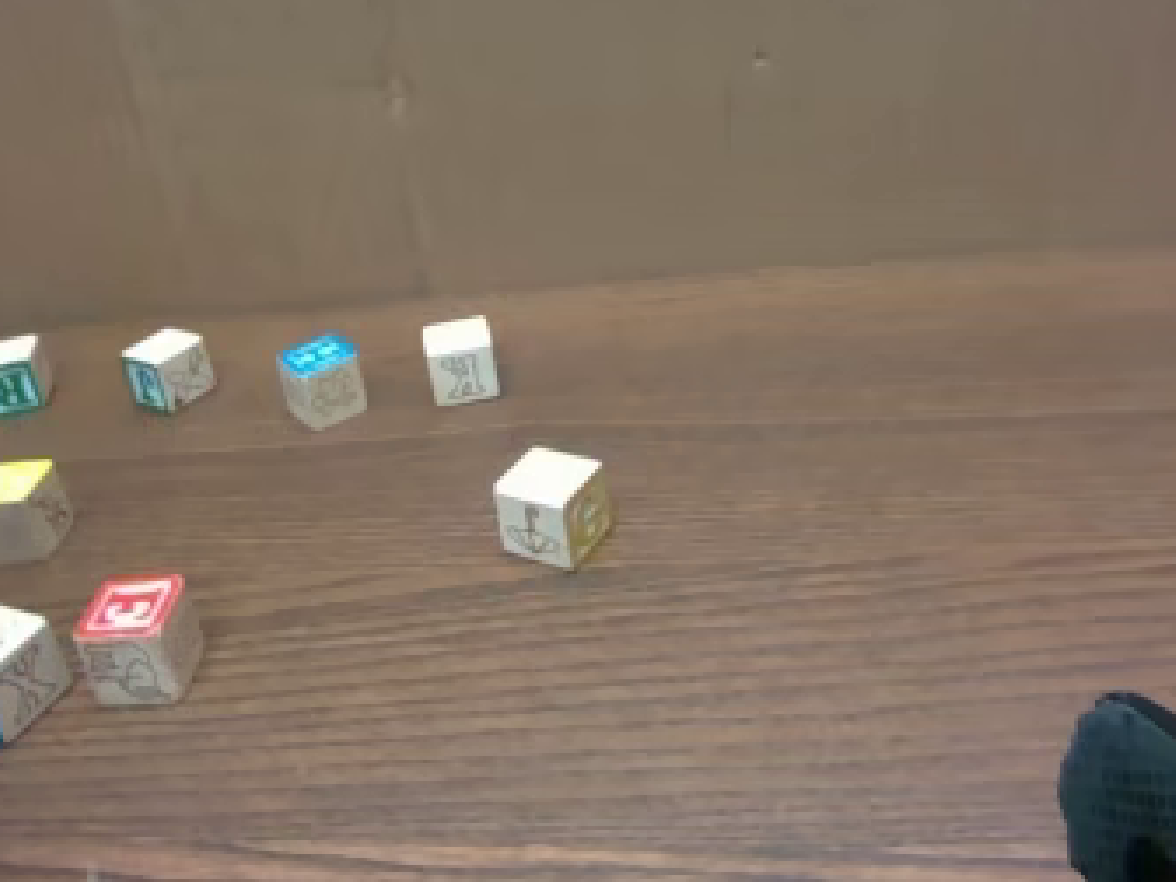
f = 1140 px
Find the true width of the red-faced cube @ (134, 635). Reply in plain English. Somewhere near 40 millimeters.
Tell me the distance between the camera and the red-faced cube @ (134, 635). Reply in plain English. Approximately 364 millimeters.
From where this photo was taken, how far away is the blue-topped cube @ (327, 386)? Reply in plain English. 526 millimeters.
